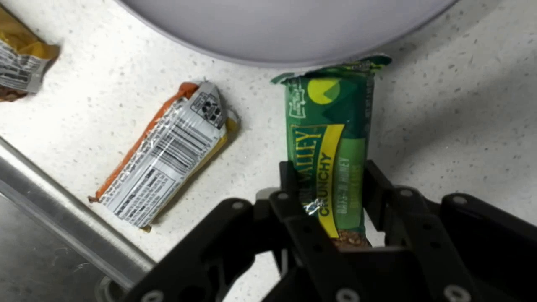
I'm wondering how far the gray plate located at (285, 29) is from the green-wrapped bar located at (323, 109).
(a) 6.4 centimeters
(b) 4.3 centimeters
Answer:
a
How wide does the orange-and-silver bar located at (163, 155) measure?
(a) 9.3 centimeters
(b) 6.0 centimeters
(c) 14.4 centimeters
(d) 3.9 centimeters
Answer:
d
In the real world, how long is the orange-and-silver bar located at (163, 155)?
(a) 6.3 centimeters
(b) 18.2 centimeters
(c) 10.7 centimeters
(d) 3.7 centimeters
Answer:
c
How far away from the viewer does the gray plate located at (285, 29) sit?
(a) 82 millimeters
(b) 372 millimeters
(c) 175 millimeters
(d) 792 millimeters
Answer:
c
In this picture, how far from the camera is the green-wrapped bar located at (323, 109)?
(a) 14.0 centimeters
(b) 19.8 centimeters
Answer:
a
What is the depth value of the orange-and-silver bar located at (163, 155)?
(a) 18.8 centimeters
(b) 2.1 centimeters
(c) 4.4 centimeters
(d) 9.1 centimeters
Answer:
a
